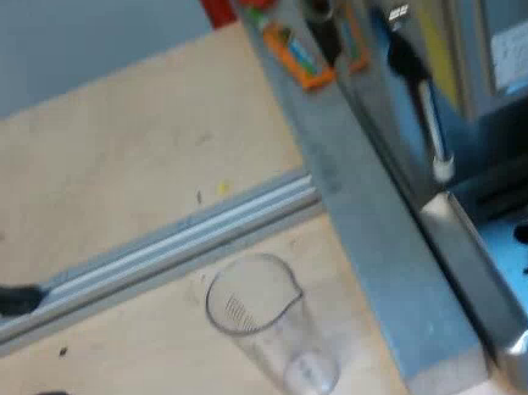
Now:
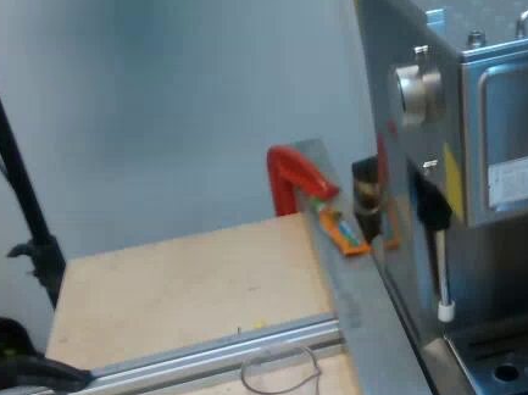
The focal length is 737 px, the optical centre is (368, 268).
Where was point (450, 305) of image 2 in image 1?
[448, 161]
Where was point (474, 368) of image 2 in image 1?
[488, 233]
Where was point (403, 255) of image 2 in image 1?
[378, 96]
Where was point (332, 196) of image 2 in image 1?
[273, 1]
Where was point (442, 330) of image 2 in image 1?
[441, 186]
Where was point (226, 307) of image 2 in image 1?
[178, 169]
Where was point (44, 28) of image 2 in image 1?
out of view
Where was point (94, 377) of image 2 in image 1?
[46, 290]
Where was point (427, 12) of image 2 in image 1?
out of view
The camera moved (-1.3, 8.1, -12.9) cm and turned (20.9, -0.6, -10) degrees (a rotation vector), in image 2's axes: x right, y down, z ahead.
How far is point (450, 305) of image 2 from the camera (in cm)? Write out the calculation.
Match in image 1: (448, 161)
Lens distortion: small
With the camera's turn undone = (448, 161) rotated by (-20.9, 0.6, 10) degrees = (451, 449)
Shift in y = 449 - 305 = 144 px
Pixels from centre = 449 - 268 = 181 px
Depth = (focal length * move down - pixels from centre * move ahead) / shift = (737 * 8.1 - 181 * (-12.9)) / 144 = (5969.7 - (-2334.9)) / 144 = 8304.6 / 144 = 57.7 cm
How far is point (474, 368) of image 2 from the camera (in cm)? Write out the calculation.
Match in image 1: (488, 233)
Lens distortion: small
With the camera's turn undone = (488, 233) rotated by (-20.9, 0.6, 10) degrees = (483, 533)
Shift in y = 533 - 368 = 165 px
Pixels from centre = 533 - 268 = 265 px
Depth = (focal length * move down - pixels from centre * move ahead) / shift = (737 * 8.1 - 265 * (-12.9)) / 165 = (5969.7 - (-3418.5)) / 165 = 9388.2 / 165 = 56.9 cm
